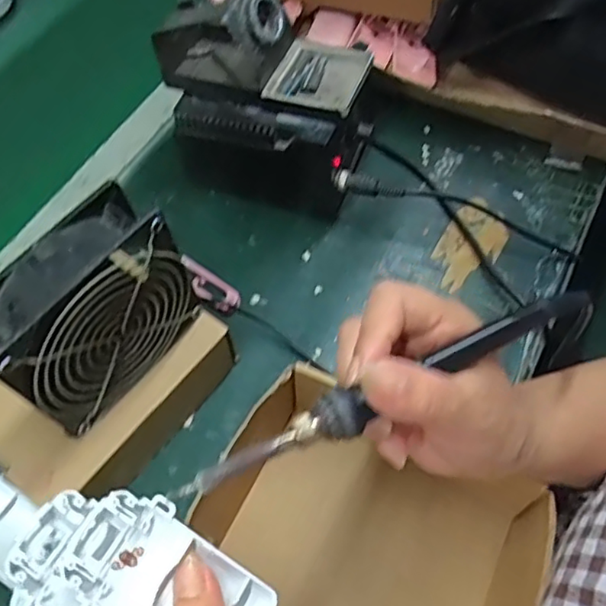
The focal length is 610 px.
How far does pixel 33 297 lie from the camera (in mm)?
316

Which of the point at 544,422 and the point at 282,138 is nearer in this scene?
the point at 544,422

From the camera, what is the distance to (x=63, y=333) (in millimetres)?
327

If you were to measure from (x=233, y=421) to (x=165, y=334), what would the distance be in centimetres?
8.9

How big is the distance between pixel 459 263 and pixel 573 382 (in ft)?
0.560

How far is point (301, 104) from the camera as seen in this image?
1.527 ft

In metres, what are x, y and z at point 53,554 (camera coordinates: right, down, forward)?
(-0.105, 0.106, 0.259)

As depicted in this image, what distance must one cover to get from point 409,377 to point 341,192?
0.960 feet

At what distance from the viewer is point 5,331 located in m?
0.321

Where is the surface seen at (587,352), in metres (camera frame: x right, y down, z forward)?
(0.708, 0.122, 1.527)

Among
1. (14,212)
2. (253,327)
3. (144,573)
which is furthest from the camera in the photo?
(14,212)

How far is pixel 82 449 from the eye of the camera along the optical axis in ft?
1.293

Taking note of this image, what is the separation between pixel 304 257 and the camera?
52.3 cm

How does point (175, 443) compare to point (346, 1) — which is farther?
point (346, 1)

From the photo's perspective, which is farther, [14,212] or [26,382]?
[14,212]

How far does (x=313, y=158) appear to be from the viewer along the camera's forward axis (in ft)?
1.667

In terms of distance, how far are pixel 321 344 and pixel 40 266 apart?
22.7 centimetres

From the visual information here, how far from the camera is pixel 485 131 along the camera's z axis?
585 mm

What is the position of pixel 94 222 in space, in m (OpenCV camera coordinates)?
(-0.118, -0.046, 0.347)

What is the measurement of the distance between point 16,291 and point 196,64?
29.1 centimetres

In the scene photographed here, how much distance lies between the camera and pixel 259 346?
47.4 centimetres

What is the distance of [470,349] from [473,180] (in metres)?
0.318

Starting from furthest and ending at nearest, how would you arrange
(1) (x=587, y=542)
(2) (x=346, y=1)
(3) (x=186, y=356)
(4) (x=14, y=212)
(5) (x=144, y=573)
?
(4) (x=14, y=212) > (2) (x=346, y=1) > (3) (x=186, y=356) > (1) (x=587, y=542) > (5) (x=144, y=573)
